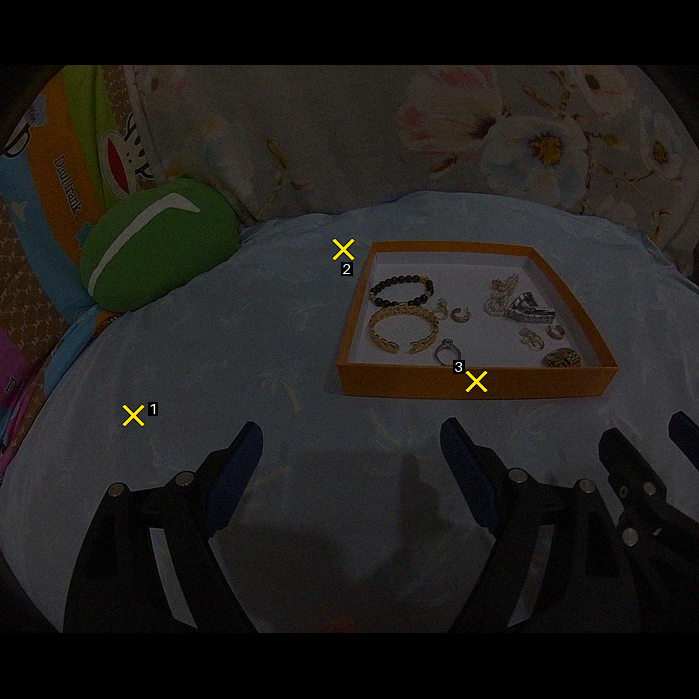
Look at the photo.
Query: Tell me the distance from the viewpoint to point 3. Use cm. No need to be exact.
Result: 15 centimetres
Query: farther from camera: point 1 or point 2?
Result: Point 2
